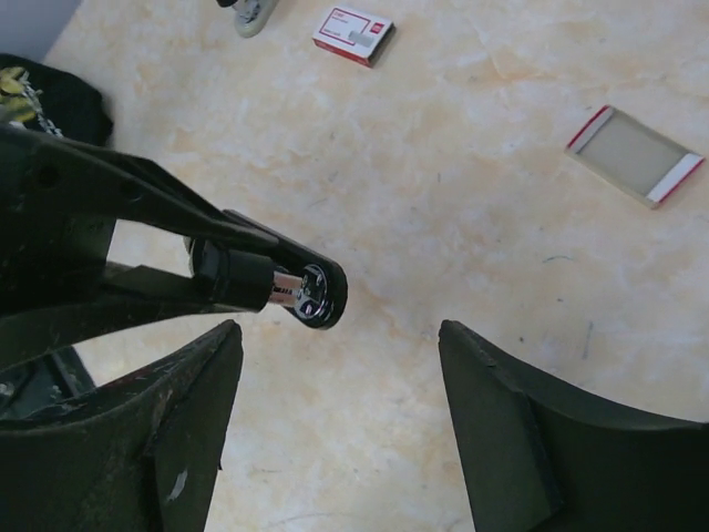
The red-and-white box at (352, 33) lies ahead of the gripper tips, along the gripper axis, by 12 inches.
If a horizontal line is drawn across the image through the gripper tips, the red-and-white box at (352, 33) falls above it.
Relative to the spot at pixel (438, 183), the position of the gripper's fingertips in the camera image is lower.
